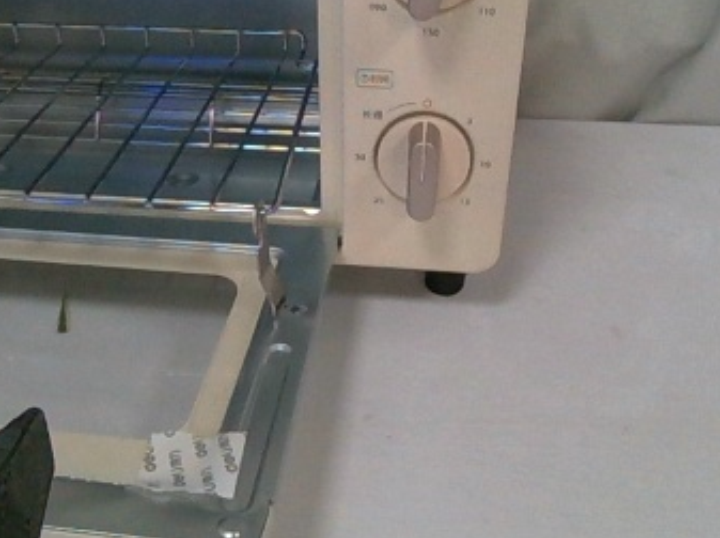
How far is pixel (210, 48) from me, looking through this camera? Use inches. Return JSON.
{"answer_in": 19.6}

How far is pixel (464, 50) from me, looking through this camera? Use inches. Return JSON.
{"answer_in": 11.5}

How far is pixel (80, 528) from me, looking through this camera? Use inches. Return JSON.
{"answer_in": 8.5}

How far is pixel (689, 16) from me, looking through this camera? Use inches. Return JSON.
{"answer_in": 19.2}

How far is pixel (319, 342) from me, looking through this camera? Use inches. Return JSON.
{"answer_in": 13.9}

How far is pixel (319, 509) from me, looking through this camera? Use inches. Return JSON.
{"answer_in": 11.1}

